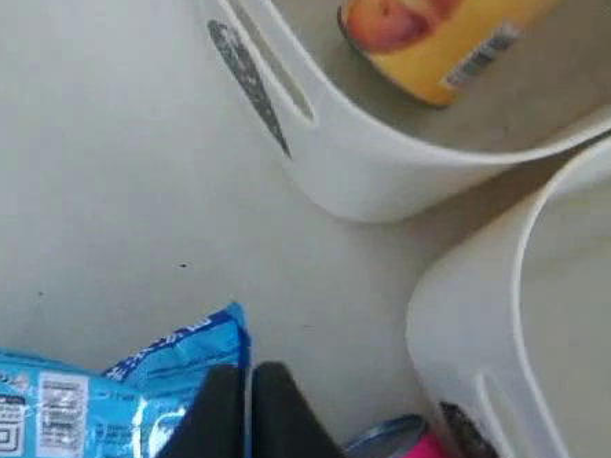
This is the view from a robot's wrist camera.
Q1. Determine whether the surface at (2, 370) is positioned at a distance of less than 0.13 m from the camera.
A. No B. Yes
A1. A

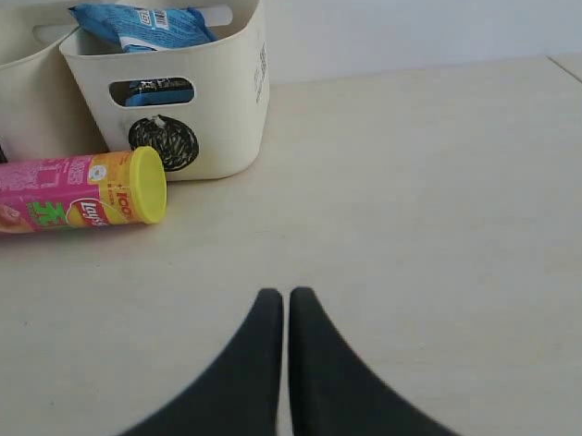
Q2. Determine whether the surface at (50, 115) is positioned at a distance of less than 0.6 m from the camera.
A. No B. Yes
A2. B

